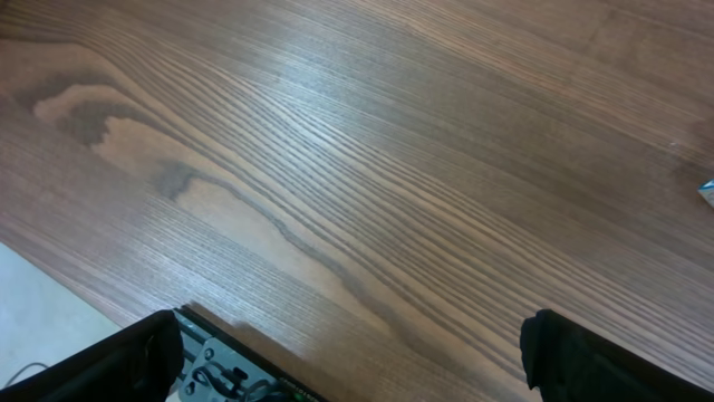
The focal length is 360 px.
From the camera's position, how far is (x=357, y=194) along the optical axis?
0.35 m

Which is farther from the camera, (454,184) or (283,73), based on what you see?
(283,73)

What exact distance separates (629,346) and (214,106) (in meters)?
0.45

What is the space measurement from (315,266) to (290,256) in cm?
2.6

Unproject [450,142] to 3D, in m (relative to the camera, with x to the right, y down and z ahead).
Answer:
(0.087, -0.057, 0.345)

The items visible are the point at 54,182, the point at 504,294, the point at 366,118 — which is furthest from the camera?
the point at 54,182

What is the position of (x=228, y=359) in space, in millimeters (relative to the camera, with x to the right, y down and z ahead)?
(-122, 147, 338)

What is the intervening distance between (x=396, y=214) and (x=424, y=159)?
0.196 ft

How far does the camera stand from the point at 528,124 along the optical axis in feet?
1.11

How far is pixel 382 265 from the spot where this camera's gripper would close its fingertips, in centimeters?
24.9

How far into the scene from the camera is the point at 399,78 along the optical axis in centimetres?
35.8

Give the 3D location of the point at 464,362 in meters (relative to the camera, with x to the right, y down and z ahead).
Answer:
(0.095, 0.144, 0.323)

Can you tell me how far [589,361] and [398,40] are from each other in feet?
1.14

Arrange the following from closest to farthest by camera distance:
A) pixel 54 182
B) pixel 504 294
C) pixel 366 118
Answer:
1. pixel 504 294
2. pixel 366 118
3. pixel 54 182

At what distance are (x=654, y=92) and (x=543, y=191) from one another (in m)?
0.13

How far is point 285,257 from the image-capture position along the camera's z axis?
354mm

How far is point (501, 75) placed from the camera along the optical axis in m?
0.34

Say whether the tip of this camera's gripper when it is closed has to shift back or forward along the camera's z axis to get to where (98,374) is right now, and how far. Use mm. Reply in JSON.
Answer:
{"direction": "back", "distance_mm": 28}

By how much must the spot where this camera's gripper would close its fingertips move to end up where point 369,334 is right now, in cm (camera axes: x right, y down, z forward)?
(1.1, 8.9, 24.1)

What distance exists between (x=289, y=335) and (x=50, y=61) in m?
0.42

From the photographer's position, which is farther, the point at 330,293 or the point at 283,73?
the point at 283,73

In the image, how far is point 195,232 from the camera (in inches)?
14.55

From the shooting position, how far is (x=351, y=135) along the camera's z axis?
35.9cm

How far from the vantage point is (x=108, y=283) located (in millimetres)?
377

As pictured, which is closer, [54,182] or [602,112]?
[602,112]

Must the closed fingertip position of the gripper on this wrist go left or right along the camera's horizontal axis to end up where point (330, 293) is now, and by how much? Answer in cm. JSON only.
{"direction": "left", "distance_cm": 2.5}

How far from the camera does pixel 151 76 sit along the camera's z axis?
396mm
